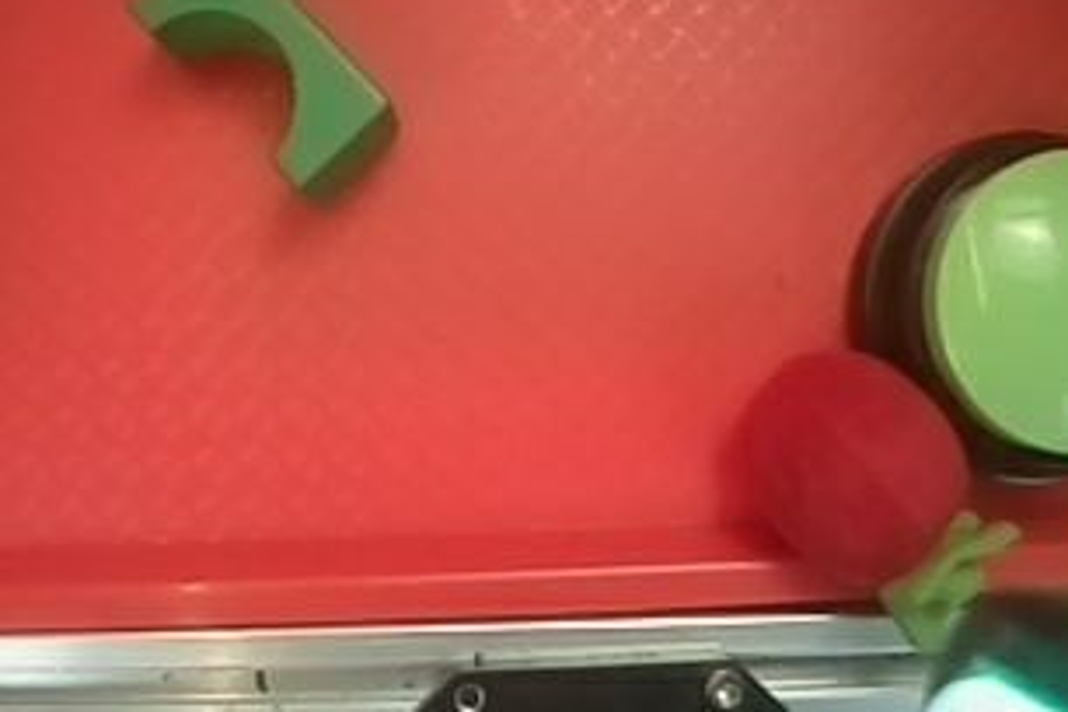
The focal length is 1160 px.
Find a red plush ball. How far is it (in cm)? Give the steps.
Pixel: (856, 462)
Edge pixels: (767, 380), (933, 545)
Size in pixels = sqrt((933 - 767)**2 + (545 - 380)**2) = 234 px
Real size ~ 5.1 cm
Distance from the camera = focal length * real size / size in pixels = 1160 * 5.1 / 234 = 25.3 cm
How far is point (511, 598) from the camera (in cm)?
27.1
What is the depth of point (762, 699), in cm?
26.8
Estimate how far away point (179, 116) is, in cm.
29.1
